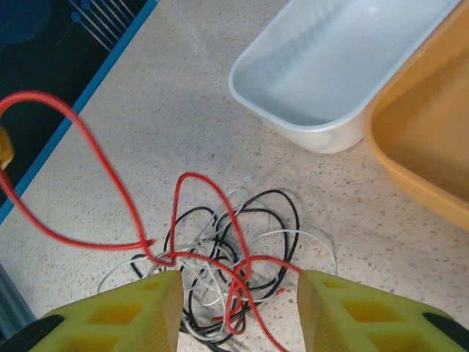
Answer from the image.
[request] Which way should the camera turn, right or left, for the white plastic tray at x=311, y=71 to leave the frame before whatever is at the centre of the current view does?
[reply] left
[request] If x were measured leftward from the right edge, which of the white plastic tray at x=311, y=71 and the image centre would have the higher x, the centre or the object?
[reply] the centre
[request] Which half of a mirrored copy of this photo contains the part of the orange tray at x=418, y=119, left or right?
[reply] left
